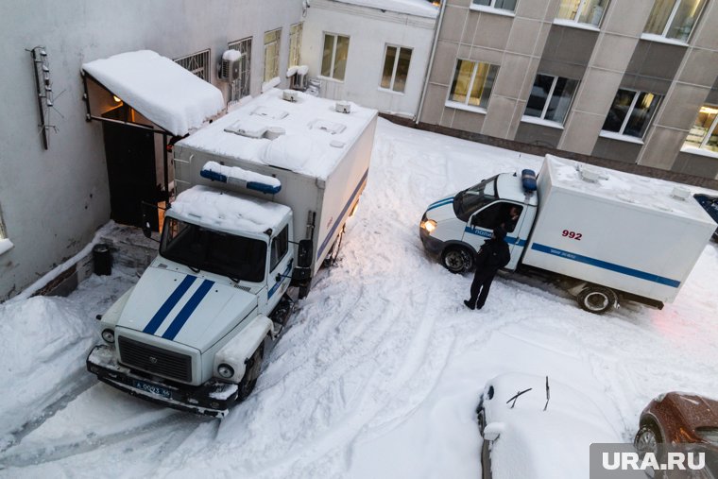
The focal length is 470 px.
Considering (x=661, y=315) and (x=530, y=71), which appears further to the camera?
(x=530, y=71)

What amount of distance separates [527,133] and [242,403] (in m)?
15.5

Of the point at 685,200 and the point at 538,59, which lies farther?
the point at 538,59

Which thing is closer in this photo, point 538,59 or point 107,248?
point 107,248

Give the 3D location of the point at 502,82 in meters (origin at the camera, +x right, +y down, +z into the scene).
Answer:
(5.28, -5.79, 17.53)

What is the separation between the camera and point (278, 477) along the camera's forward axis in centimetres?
545

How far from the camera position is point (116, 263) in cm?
912

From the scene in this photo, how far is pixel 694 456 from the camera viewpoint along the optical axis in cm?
571

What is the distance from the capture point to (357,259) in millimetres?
10070

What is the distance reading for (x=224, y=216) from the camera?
261 inches

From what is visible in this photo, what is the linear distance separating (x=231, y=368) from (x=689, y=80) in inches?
715

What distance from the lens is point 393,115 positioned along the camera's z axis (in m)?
19.2

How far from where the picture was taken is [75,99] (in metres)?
7.85

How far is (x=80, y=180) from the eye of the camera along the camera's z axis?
8.41 m

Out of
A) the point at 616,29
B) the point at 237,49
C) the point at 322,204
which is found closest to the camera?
the point at 322,204

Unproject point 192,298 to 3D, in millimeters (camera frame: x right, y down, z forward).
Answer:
(-2186, 768, 6227)

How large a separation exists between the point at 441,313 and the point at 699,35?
576 inches

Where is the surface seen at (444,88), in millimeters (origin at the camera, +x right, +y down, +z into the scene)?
(3268, -5778, 18156)

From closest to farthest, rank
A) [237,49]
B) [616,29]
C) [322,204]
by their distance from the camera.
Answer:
[322,204] → [237,49] → [616,29]

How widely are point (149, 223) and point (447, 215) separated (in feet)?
19.0

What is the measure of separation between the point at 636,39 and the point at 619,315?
11.3 m

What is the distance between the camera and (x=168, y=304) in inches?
241

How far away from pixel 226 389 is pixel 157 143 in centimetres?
613
